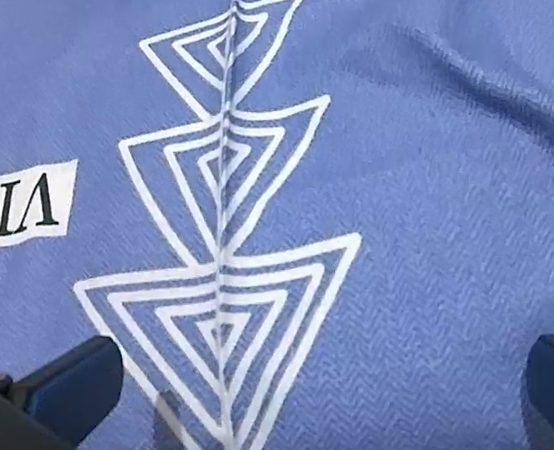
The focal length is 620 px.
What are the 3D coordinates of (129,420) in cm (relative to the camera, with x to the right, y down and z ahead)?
(-4.9, 6.4, 19.4)

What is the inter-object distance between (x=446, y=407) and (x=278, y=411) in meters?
0.049

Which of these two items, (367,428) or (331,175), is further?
(331,175)

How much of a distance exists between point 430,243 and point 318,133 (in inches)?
2.38

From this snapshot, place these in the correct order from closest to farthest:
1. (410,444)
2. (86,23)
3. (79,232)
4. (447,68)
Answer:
(410,444) < (447,68) < (79,232) < (86,23)

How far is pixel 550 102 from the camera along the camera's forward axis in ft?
0.590

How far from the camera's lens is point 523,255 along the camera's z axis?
175mm

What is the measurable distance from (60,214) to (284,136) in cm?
9.8

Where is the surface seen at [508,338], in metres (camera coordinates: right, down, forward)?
(0.065, 0.033, 0.167)

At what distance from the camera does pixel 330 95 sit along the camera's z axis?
22.6 cm

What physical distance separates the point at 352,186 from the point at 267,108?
0.170 ft

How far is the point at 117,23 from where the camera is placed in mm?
299

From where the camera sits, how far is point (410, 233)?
0.190 meters

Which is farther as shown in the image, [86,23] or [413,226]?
[86,23]

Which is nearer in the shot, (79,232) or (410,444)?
(410,444)

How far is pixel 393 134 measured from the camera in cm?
20.8

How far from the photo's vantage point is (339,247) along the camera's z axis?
197 mm

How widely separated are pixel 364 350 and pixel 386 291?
19mm

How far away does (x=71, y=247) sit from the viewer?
0.770ft

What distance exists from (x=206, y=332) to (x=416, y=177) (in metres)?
0.084

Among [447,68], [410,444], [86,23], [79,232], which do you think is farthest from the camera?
[86,23]

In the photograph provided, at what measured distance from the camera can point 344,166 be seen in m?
0.210

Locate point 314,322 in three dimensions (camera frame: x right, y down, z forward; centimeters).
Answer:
(1.1, 2.9, 18.9)
